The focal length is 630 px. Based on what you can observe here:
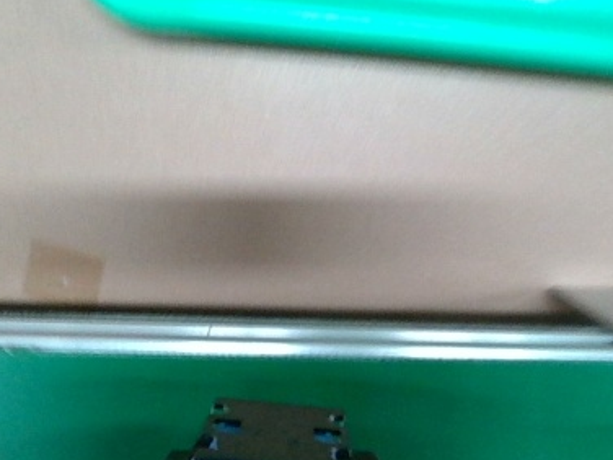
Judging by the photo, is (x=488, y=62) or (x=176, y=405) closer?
(x=176, y=405)

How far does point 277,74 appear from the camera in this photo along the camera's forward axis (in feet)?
0.760

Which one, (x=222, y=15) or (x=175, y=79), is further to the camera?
(x=175, y=79)

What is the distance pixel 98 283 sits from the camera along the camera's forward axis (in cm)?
24.6

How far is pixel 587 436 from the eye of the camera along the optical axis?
0.588ft

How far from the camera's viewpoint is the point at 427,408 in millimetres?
178

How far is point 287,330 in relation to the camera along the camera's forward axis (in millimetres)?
186

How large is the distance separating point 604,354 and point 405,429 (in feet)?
0.199

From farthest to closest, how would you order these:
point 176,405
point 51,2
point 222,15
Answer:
point 51,2 > point 222,15 > point 176,405

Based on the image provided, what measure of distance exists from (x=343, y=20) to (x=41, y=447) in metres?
0.160

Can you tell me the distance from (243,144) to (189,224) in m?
0.037

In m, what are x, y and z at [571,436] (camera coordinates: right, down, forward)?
(0.077, 0.060, 0.179)

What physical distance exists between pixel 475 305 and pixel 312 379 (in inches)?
3.71

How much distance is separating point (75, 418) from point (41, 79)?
0.125 m

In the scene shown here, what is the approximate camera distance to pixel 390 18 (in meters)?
0.206

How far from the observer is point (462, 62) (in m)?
0.230

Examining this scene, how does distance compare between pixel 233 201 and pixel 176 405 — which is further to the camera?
pixel 233 201

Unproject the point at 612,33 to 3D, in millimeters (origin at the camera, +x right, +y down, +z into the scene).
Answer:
(101, -65, 208)

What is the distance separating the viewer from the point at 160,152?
9.33 inches

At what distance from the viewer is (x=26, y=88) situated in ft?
0.768

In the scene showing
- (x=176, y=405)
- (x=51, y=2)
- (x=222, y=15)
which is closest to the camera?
(x=176, y=405)

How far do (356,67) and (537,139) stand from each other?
7.2 centimetres

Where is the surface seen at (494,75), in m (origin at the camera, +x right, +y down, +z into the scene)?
(0.068, -0.056, 0.230)
